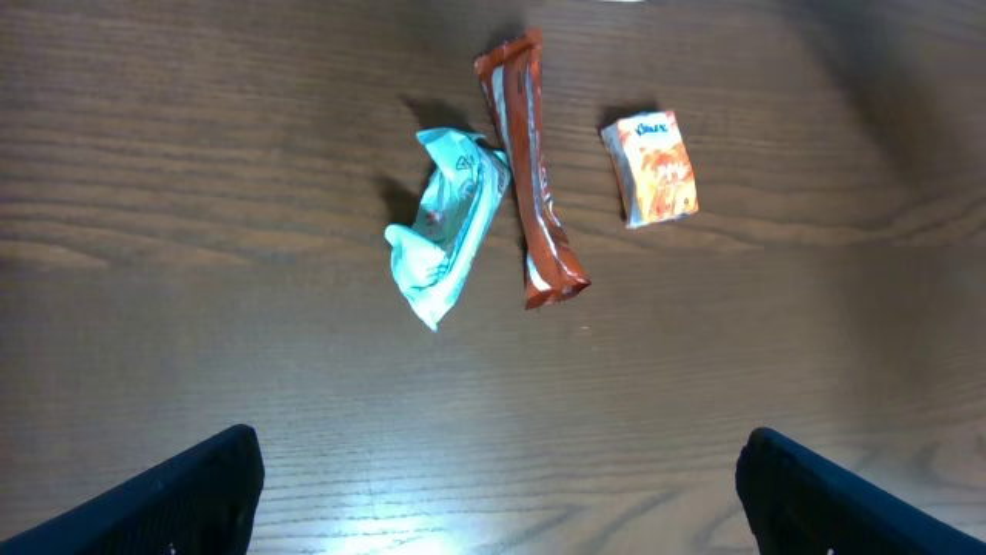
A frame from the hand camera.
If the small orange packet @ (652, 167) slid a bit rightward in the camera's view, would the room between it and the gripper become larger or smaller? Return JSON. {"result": "larger"}
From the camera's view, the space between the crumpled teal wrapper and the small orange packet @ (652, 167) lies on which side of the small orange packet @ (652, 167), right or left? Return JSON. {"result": "left"}
